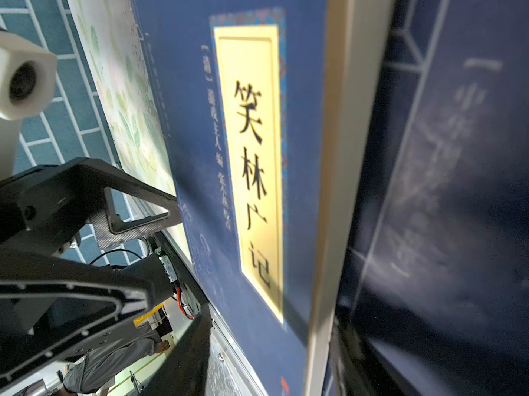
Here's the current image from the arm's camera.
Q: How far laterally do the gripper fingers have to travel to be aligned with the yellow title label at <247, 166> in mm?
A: Estimate: 4 mm to the left.
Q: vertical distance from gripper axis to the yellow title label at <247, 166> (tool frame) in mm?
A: 56 mm up in the wrist view.
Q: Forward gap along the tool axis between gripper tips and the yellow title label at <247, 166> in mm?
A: 11 mm ahead.
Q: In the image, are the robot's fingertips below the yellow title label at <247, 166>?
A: Yes.
